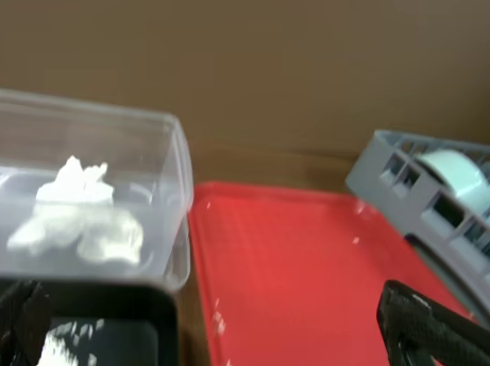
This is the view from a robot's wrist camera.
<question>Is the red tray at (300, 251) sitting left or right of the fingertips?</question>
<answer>right</answer>
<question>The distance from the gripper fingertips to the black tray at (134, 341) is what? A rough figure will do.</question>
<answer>roughly 22 cm</answer>
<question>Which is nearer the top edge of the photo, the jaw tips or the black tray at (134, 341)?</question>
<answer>the jaw tips</answer>
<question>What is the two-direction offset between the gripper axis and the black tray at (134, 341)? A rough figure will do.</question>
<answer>left: 6 cm, down: 17 cm</answer>
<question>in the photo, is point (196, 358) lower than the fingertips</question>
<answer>yes</answer>
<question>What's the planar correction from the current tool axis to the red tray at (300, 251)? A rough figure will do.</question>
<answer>right: 10 cm, down: 19 cm</answer>
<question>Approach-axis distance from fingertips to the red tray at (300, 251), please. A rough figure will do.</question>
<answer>roughly 26 cm</answer>
